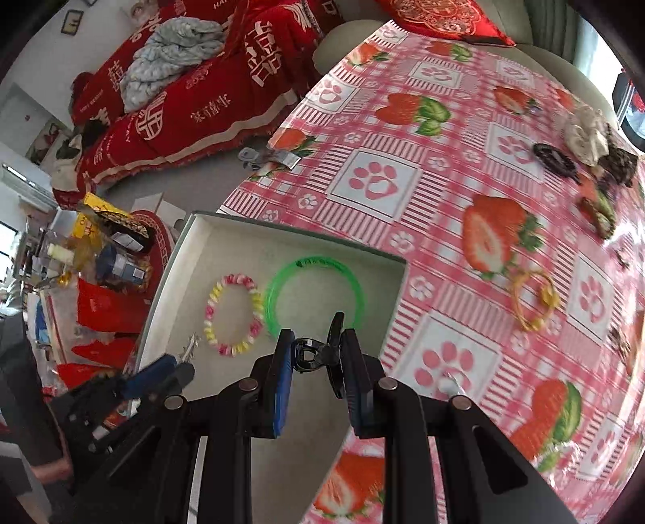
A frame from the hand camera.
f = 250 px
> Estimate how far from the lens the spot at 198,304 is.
Looks like 0.230 metres.
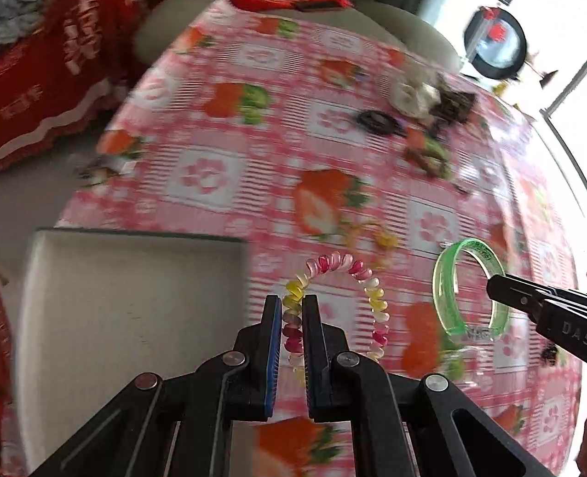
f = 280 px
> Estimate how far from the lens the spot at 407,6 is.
Looks like 0.816 metres.
